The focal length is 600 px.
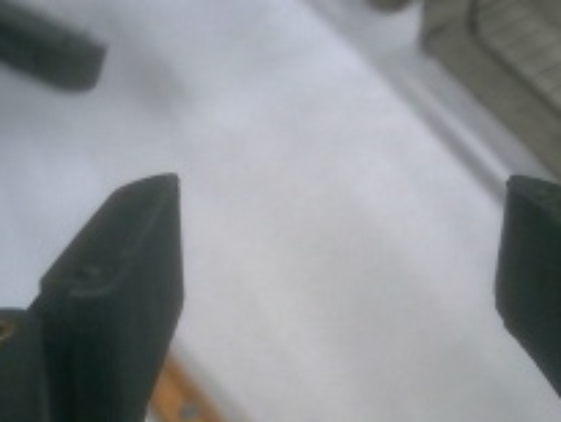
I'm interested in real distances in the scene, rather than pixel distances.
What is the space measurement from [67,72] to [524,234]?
0.490 feet

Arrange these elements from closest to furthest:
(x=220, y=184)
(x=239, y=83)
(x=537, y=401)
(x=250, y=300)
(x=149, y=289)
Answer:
(x=149, y=289) → (x=537, y=401) → (x=250, y=300) → (x=220, y=184) → (x=239, y=83)

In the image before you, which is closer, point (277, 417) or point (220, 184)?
point (277, 417)

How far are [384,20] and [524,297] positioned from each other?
220 mm

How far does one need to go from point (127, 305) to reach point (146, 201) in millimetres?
21

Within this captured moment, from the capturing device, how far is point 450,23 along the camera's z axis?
0.786 feet

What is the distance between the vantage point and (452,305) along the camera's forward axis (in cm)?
20.9

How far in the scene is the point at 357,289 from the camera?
8.45 inches

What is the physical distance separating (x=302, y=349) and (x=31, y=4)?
0.23 metres

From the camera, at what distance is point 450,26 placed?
0.24 metres

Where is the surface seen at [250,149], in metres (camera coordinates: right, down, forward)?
(-0.012, -0.026, 0.249)

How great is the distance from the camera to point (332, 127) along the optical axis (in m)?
0.25

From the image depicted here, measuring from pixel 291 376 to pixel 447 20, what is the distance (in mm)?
153

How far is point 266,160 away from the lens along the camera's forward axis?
0.807 feet

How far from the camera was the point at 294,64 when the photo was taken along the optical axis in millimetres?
272

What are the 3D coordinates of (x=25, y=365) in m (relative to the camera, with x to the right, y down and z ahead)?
(-0.026, 0.016, 0.061)

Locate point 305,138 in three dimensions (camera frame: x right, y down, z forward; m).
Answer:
(0.011, -0.031, 0.250)

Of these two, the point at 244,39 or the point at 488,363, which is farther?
the point at 244,39

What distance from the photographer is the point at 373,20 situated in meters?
0.28

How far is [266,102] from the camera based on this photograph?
0.857 feet

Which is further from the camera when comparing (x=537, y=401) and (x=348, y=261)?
(x=348, y=261)

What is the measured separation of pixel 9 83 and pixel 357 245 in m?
0.18

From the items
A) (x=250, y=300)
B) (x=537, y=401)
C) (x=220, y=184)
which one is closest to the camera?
(x=537, y=401)
